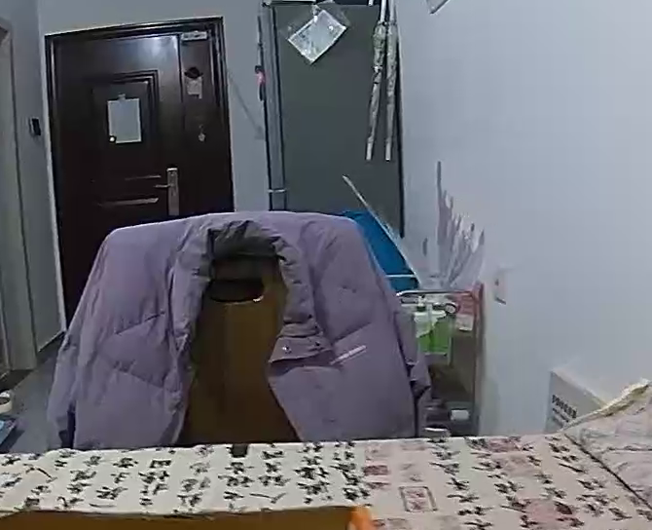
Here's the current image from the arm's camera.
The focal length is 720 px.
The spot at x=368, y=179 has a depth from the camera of 119.8 in.
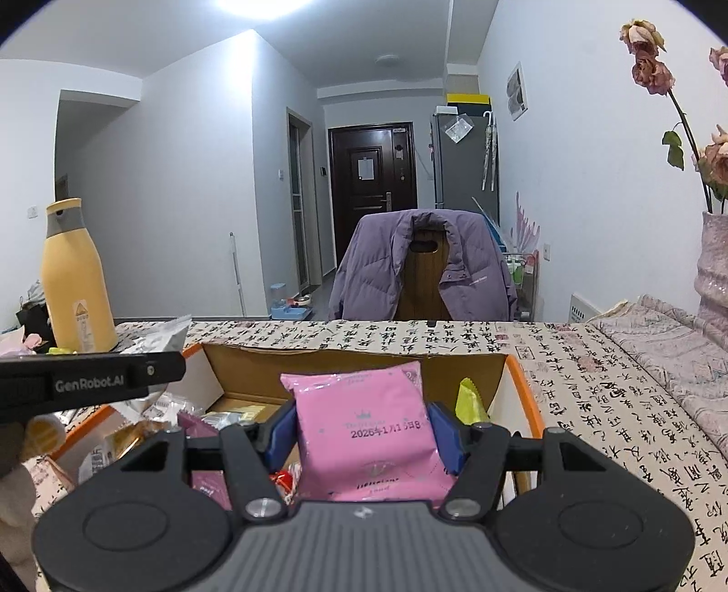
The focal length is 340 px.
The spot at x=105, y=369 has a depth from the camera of 4.2 in.
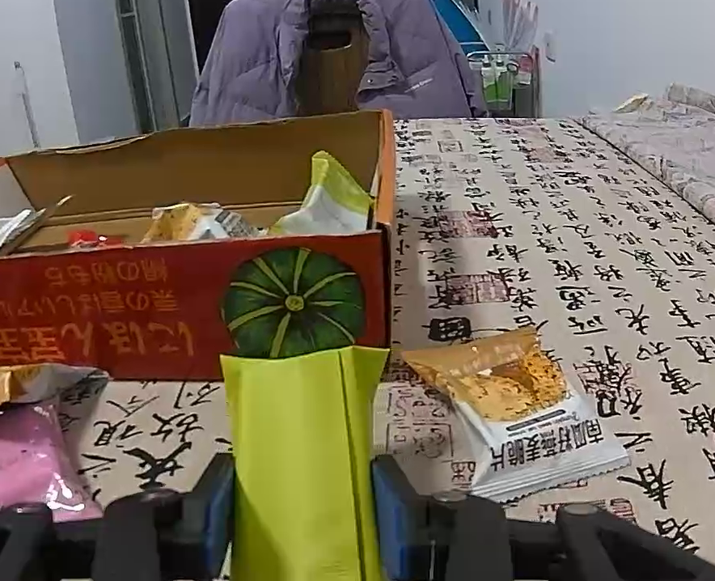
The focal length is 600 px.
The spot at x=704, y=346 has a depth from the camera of 10.2 in.
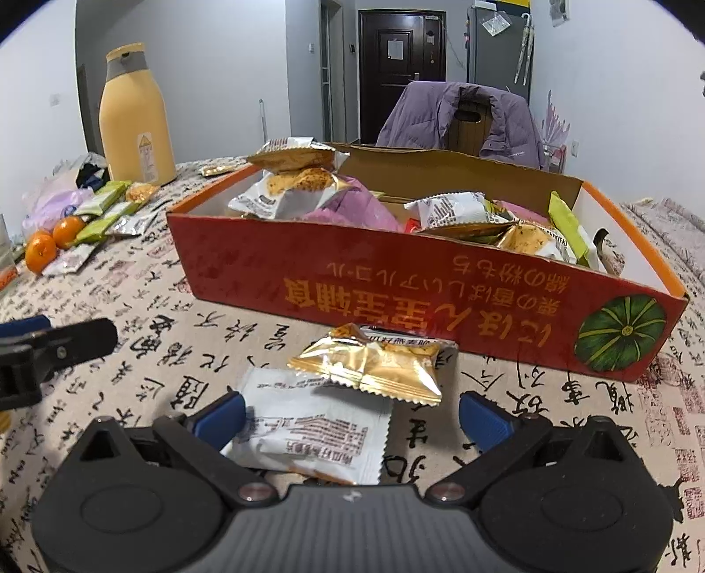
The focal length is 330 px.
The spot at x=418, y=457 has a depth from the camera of 5.3 in.
